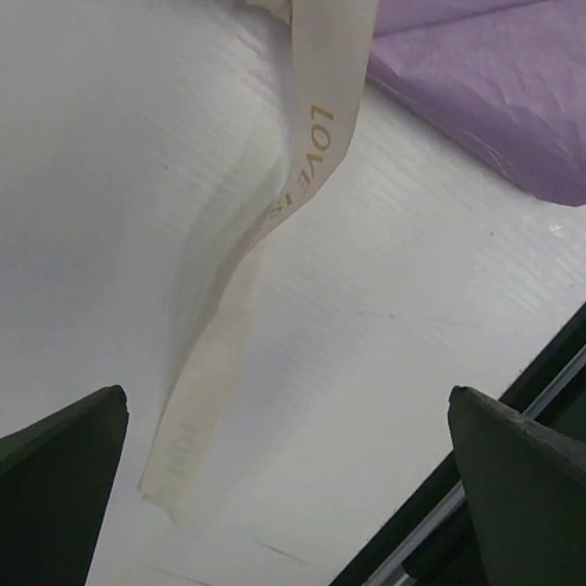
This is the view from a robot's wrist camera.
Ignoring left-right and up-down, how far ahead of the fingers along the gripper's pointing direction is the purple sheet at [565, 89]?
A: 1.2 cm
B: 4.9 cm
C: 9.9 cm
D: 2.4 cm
C
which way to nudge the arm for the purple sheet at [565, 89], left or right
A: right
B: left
A
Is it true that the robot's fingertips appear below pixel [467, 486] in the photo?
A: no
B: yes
A
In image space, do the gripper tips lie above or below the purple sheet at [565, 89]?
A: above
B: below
B
